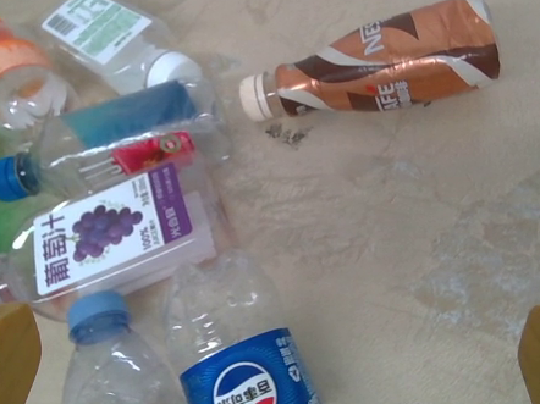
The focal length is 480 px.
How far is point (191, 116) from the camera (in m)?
0.319
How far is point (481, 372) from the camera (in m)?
0.238
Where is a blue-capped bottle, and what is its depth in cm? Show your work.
Position in the image: (251, 394)
Opposite edges: (183, 386), (295, 343)
Size in the image = sqrt((295 - 183)^2 + (386 - 343)^2) = 120 px
Physical size: about 5.3 cm
Depth = focal length * physical size / size in the image = 480 * 5.3 / 120 = 21.2 cm
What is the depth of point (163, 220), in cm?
27.4
